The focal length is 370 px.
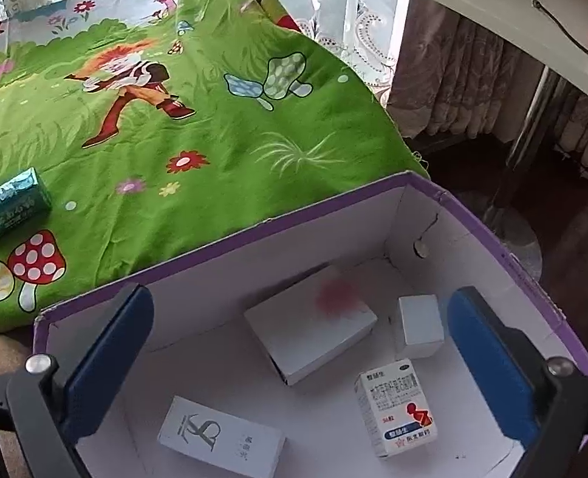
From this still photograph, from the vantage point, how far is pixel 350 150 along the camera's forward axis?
303 millimetres

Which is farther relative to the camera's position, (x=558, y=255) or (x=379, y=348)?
(x=558, y=255)

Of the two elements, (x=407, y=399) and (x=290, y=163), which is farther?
(x=290, y=163)

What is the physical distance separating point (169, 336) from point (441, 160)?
1.093 metres

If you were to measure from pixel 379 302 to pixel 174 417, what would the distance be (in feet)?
0.672

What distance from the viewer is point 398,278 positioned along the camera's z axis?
353 millimetres

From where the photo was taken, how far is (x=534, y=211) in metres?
1.145

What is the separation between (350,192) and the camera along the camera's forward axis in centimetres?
26.4

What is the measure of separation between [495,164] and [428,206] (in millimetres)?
1048

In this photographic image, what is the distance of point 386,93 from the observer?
0.979 meters

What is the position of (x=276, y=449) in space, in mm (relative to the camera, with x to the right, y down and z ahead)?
(-12, 149, 232)

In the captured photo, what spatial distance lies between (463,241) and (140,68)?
1.364ft

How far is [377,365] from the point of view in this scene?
30.3cm

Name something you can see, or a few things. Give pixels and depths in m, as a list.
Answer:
- purple carton (527, 282): 0.220 m
- medicine box (396, 407): 0.245 m
- green bedspread (150, 166): 0.297 m

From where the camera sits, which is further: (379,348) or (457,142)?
(457,142)

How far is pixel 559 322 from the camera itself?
0.199m

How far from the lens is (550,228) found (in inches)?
43.36

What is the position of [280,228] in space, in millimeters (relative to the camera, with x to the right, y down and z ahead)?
(-9, -8, 257)
